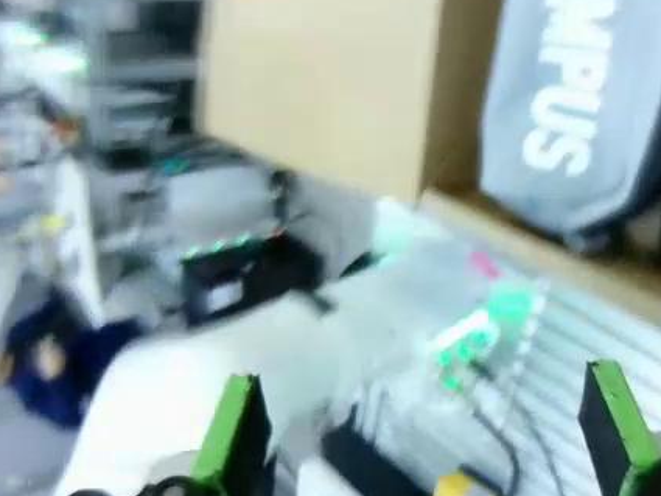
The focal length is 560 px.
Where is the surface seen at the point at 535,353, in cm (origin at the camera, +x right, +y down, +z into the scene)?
(21.9, 11.5, 57.7)

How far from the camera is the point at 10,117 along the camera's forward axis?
2289mm

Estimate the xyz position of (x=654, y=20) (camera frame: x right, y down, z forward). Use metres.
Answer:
(0.147, -0.106, 0.217)

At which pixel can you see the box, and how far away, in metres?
(342,10), 0.339 metres

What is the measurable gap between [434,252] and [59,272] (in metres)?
2.182

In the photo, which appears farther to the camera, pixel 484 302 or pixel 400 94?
pixel 484 302

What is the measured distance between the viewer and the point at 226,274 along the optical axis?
2.001 meters

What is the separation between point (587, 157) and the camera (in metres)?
0.274

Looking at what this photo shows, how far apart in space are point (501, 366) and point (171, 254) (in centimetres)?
179.9

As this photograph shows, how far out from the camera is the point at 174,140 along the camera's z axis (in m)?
1.996

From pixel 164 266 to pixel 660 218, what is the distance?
7.476 ft

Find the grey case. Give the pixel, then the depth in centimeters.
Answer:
(591, 41), 24.9 centimeters

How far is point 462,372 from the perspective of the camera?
1.959 feet

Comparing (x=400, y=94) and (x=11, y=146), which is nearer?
(x=400, y=94)

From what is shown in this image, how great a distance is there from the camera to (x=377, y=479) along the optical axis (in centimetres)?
80.8

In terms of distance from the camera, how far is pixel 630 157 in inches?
10.03

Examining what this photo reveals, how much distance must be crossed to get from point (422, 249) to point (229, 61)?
0.318m

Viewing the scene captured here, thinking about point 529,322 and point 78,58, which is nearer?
point 529,322

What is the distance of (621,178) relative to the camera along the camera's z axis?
26.2 centimetres
